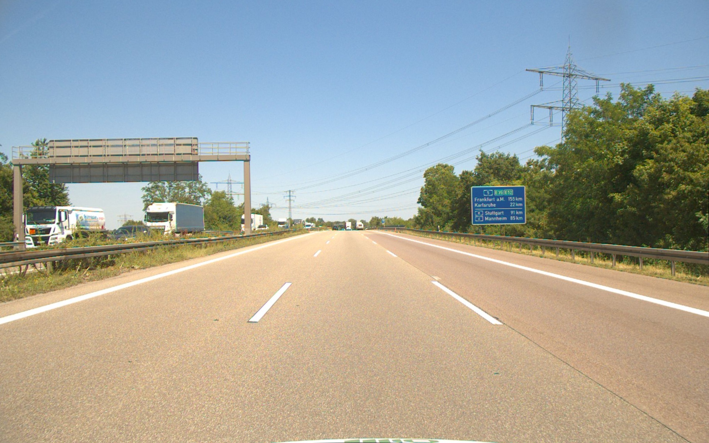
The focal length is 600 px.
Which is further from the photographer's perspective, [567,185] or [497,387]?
[567,185]

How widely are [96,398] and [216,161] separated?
153 feet

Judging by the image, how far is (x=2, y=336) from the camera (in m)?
8.04

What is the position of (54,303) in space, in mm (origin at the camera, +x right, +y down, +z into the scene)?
(-5787, 1545, 11263)

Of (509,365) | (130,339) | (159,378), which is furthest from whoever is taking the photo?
(130,339)

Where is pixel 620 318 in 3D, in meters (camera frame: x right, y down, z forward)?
(4.17, 1.53, 9.58)

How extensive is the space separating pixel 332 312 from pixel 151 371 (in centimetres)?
440

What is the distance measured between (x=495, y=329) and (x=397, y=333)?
152cm

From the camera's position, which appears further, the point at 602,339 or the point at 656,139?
the point at 656,139

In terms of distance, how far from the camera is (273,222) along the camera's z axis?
59.2m

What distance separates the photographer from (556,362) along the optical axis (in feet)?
21.4

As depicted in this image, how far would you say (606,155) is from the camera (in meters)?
31.4

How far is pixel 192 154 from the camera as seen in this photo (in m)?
50.8

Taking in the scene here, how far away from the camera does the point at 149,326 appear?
8752 millimetres

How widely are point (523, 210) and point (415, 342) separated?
44.0m

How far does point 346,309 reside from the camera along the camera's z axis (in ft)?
34.4

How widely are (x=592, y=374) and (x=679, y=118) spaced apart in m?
26.6

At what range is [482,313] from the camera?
1004 centimetres

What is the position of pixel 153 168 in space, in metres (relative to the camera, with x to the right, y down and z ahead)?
(-17.57, -4.02, 50.72)

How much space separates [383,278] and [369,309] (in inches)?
220

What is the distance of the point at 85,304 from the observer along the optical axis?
36.3 ft

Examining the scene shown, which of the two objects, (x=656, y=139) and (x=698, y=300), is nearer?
(x=698, y=300)

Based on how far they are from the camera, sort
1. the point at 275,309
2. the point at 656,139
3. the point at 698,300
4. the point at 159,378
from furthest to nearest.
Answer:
the point at 656,139 > the point at 698,300 > the point at 275,309 > the point at 159,378
